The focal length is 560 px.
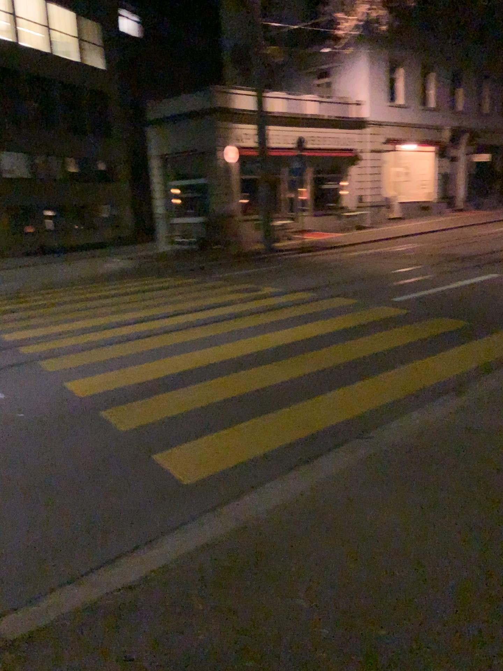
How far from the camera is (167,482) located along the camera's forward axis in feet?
12.1

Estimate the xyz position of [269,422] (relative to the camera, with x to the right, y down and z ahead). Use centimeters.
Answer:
(16, 76, 453)

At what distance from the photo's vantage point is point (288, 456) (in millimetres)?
3980

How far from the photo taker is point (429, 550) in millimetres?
2689

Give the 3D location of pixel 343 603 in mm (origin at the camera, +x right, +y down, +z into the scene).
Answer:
(391, 1157, 2350)

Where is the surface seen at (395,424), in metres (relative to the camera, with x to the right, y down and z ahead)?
(1.14, 0.75, 4.36)

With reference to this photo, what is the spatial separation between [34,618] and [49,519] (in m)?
0.95

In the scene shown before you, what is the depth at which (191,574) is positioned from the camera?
2664 mm

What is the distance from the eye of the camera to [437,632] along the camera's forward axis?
2141 mm

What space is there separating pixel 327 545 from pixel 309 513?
0.34 meters

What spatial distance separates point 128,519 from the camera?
10.8ft

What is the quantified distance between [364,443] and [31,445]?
2509 mm

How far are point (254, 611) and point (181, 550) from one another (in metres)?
0.68

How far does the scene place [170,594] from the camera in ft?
8.21

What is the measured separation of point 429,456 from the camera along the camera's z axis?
12.3ft

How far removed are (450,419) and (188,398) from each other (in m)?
2.20

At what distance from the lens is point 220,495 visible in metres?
3.49
